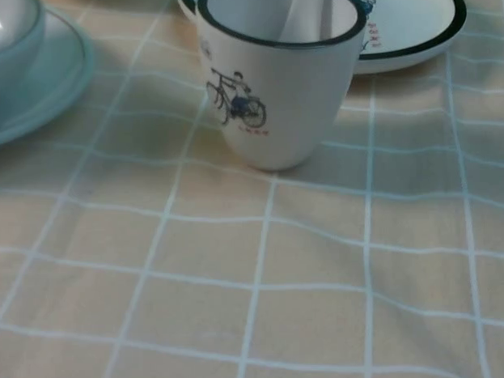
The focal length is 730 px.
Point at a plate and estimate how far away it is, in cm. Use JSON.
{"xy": [412, 4], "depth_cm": 51.2}
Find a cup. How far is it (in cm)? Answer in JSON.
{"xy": [276, 81], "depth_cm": 32.1}
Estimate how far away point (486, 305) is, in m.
0.315
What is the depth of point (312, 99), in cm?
33.4
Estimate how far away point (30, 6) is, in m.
0.380
